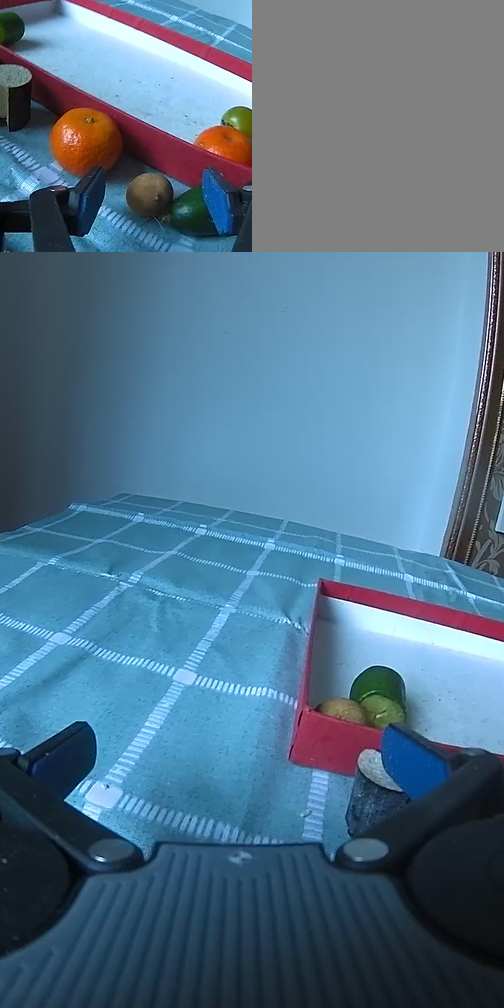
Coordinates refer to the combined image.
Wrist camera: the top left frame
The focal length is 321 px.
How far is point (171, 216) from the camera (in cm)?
16.9
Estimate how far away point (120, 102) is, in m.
0.276
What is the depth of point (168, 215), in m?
0.171
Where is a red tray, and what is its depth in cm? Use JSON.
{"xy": [158, 149], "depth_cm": 20.4}
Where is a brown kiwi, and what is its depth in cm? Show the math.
Position in the image: (149, 193)
Edge pixels: (125, 195), (173, 195)
Apparent size = 173 - 125 = 48 px
Physical size ~ 2.7 cm
Depth = focal length * physical size / apparent size = 321 * 2.7 / 48 = 18.1 cm
